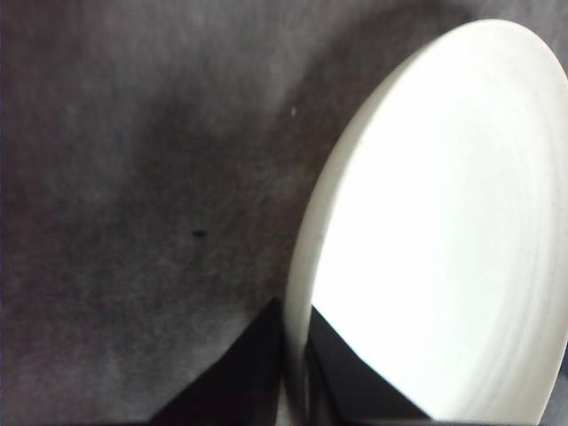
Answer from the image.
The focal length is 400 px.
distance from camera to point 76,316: 104 millimeters.
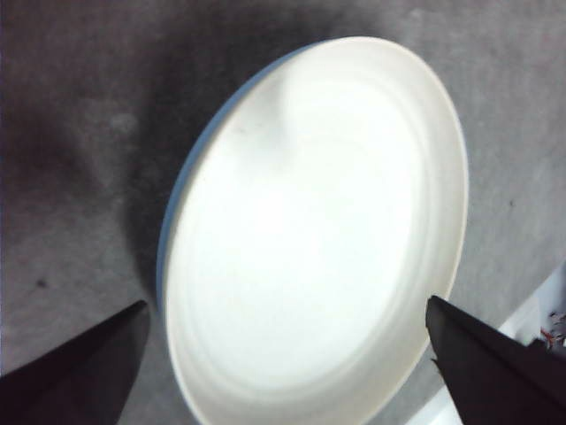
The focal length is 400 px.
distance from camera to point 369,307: 259 millimeters.
